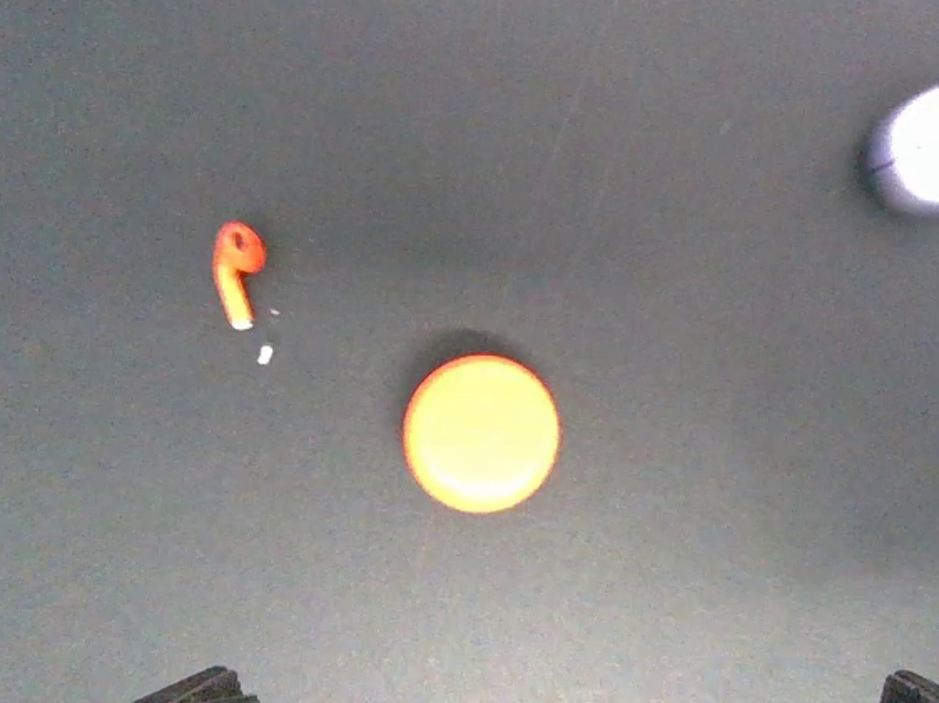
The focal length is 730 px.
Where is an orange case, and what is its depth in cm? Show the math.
Position in the image: (480, 433)
Edges: (401, 434), (562, 434)
Size in pixels = 562 - 401 = 161 px
Real size ≈ 5.0 cm
Distance from the camera = focal length · real size / size in pixels = 730 · 5.0 / 161 = 22.7 cm
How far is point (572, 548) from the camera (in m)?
0.246
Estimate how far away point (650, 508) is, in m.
0.254
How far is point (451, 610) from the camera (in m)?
0.234
